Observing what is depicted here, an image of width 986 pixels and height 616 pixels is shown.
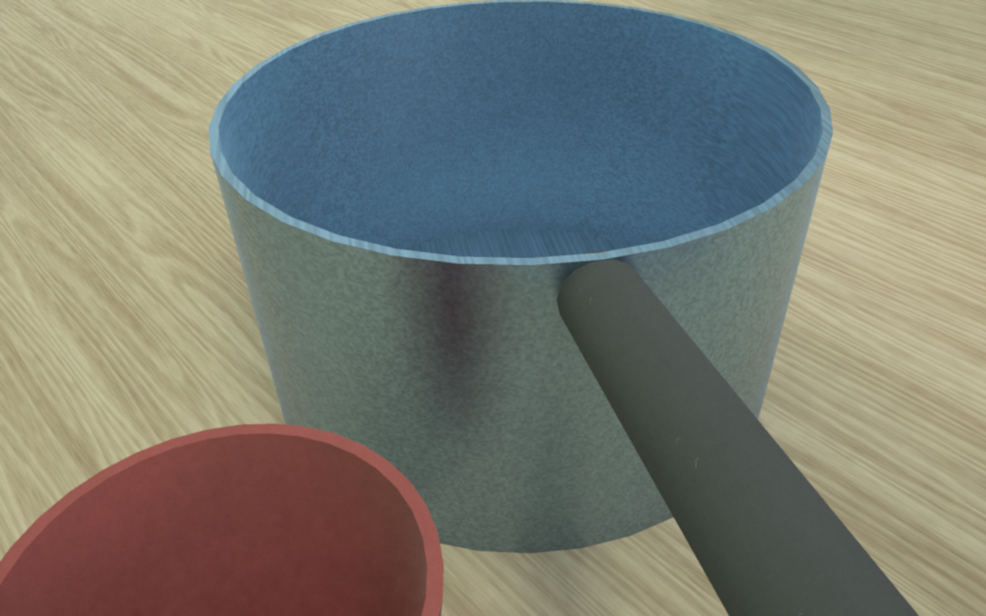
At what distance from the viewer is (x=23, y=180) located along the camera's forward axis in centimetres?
49.3

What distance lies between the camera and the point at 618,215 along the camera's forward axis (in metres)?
0.410

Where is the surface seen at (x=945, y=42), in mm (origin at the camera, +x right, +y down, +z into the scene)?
(326, -191, 624)

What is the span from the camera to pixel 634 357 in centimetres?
17.2

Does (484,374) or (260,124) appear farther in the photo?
(260,124)

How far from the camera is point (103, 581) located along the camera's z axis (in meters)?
0.182

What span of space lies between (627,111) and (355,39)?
12.0 cm

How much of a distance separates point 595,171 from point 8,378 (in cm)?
26.8

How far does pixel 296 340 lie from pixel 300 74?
0.414 ft

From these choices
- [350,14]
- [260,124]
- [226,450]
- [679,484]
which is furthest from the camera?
[350,14]

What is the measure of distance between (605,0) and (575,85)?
0.375 metres

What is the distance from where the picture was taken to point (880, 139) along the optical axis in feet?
1.660

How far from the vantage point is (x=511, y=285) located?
213mm

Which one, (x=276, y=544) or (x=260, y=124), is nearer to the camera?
(x=276, y=544)

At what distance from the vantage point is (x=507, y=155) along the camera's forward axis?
0.407m

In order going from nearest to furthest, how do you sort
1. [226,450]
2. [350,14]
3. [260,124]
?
1. [226,450]
2. [260,124]
3. [350,14]

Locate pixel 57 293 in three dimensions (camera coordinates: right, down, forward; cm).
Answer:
(-20.3, -0.7, 40.4)

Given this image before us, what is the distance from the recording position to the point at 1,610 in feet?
0.513

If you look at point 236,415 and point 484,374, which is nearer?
point 484,374

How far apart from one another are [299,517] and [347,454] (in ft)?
0.087

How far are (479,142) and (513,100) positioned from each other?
0.025m

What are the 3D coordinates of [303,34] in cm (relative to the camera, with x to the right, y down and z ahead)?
(-14.7, -21.2, 67.3)

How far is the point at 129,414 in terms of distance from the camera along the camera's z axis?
1.107ft
